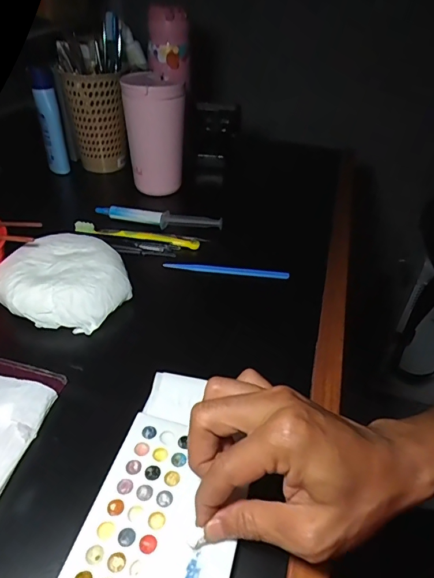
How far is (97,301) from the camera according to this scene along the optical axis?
1.309 feet

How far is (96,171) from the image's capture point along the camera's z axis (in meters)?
0.680

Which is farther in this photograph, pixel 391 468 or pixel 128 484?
pixel 128 484

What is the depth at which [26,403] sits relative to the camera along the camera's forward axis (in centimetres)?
32.1

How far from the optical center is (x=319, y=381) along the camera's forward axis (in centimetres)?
36.2

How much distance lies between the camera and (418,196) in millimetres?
1126

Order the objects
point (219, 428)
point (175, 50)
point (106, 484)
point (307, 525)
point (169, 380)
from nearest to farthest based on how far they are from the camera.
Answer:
point (307, 525), point (219, 428), point (106, 484), point (169, 380), point (175, 50)

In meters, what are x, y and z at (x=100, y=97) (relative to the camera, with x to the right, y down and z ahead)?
(-0.162, -0.267, 0.590)

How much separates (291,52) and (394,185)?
62.7cm

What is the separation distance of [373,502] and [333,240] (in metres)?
0.394

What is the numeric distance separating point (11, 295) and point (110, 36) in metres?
0.440

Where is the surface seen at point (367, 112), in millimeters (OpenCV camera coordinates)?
(311, -363, 872)

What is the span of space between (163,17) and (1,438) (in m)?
0.545

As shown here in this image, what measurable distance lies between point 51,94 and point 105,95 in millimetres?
76

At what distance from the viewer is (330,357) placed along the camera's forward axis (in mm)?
388

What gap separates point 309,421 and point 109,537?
14.0 centimetres

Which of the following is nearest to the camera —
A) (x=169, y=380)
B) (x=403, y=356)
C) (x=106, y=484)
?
(x=106, y=484)

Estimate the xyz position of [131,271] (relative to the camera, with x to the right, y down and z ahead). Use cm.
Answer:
(-9.7, -2.0, 48.5)

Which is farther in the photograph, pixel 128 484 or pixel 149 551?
pixel 128 484

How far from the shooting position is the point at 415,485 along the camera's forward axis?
0.242 m

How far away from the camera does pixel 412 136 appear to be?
894 millimetres

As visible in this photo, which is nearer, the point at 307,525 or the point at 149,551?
the point at 307,525

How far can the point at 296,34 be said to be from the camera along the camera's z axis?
0.571 metres
